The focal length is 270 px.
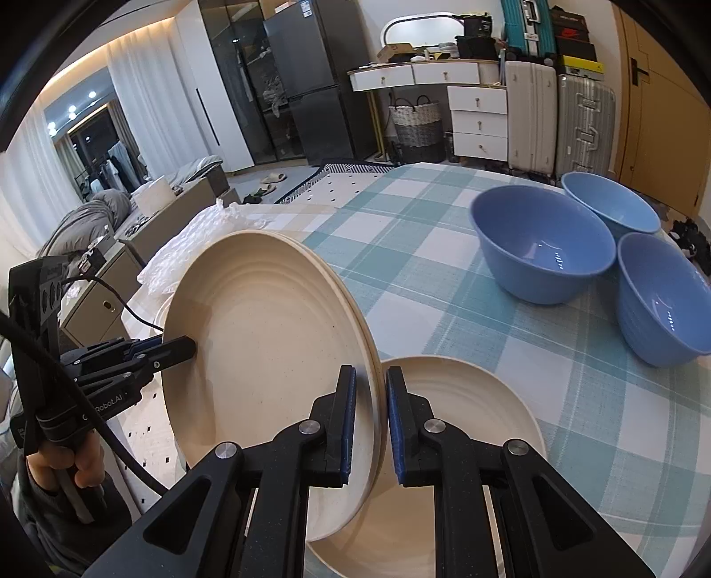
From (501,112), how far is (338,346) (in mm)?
1796

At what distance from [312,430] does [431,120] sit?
6.742 ft

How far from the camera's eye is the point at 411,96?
1608 mm

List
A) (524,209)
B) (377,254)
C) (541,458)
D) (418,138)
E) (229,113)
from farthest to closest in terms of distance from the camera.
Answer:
(229,113) → (418,138) → (377,254) → (524,209) → (541,458)

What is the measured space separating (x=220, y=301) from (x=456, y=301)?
0.251 meters

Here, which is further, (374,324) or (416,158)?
(416,158)

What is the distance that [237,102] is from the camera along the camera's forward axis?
2035mm

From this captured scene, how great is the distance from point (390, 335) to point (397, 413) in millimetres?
214

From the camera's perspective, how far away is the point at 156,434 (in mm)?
312

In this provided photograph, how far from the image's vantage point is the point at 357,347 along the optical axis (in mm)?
132

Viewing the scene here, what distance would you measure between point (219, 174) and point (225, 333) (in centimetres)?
175.4

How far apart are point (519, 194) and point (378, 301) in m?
0.240

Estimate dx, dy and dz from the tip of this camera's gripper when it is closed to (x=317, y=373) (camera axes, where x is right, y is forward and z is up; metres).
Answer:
(-0.030, 0.021, 0.000)

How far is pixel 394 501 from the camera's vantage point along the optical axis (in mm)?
176

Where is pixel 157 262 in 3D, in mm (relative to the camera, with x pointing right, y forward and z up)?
(-622, 617, 135)

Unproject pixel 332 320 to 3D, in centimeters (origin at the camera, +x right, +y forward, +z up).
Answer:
(-2.0, 14.8, -0.6)

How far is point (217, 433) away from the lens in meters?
0.178

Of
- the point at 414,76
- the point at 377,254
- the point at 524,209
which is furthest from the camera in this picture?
the point at 414,76

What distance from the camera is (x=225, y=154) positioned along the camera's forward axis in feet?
8.993

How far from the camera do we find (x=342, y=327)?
0.142 meters

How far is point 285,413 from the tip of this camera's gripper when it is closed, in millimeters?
67

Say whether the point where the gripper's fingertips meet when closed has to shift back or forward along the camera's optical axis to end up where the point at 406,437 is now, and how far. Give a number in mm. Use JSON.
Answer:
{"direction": "back", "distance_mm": 55}

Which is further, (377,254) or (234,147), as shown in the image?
(234,147)

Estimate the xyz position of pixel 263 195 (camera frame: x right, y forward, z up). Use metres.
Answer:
(-0.881, 2.023, 0.941)

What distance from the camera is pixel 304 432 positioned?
0.075 metres

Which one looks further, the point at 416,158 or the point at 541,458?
the point at 416,158

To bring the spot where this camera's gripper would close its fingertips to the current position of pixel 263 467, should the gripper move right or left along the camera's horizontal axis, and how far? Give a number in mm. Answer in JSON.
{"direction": "left", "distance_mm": 31}
